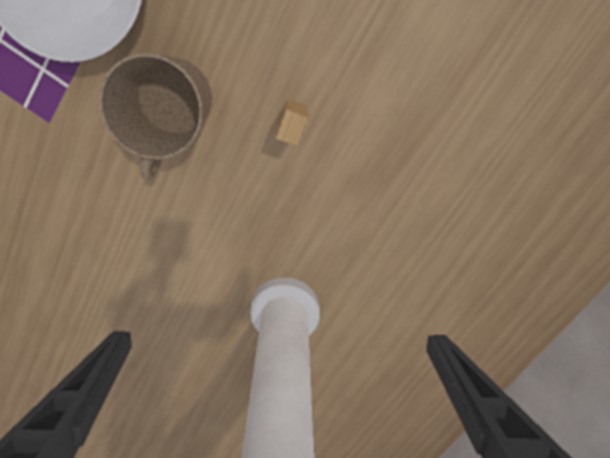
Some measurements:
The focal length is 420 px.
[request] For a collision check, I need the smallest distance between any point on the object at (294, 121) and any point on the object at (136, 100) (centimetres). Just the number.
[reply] 7
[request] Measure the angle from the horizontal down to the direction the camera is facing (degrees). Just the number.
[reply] 65
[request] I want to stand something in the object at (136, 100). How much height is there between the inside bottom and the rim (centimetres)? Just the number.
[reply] 8
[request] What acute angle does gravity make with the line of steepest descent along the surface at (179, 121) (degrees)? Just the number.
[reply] 90
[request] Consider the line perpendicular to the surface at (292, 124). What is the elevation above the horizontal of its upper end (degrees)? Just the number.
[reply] 90
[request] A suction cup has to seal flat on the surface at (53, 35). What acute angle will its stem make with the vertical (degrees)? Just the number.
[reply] 45
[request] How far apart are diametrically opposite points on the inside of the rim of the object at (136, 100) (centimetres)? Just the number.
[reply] 9
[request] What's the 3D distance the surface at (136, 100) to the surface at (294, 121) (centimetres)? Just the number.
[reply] 19
